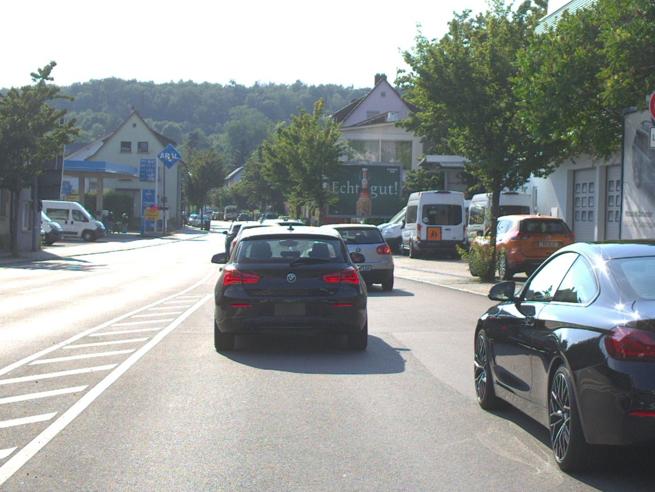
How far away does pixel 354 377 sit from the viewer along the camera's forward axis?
13.9 meters

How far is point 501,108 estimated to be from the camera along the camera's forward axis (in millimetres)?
33346

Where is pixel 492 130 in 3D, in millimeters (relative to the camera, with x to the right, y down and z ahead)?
(3865, -2672, 33273)

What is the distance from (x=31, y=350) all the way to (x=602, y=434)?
33.1ft

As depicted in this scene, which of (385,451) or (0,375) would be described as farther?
(0,375)

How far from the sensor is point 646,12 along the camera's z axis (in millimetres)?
24638

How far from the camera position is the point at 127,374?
556 inches

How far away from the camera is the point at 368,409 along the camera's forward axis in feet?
38.3

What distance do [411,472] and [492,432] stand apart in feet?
5.58

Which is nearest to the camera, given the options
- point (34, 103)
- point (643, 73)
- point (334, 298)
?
point (334, 298)

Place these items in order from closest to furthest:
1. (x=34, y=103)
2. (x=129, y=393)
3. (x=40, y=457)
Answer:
(x=40, y=457), (x=129, y=393), (x=34, y=103)

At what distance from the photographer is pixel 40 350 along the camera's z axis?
1650 centimetres

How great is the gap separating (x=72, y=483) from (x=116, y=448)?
52.6 inches

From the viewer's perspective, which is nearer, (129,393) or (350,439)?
(350,439)

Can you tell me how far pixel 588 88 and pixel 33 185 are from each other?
36479mm

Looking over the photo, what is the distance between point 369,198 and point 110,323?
5156 cm

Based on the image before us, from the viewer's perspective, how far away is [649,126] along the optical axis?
25.5 m

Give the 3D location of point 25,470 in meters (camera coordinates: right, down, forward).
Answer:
(-1.90, 1.40, 8.92)

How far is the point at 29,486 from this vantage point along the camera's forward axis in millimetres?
8273

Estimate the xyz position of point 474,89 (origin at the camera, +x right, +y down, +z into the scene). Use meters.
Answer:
(3.36, -3.55, 32.49)

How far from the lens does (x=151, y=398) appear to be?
1223 centimetres

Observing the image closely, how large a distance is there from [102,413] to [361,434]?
7.49 feet

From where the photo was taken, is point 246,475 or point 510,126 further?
point 510,126
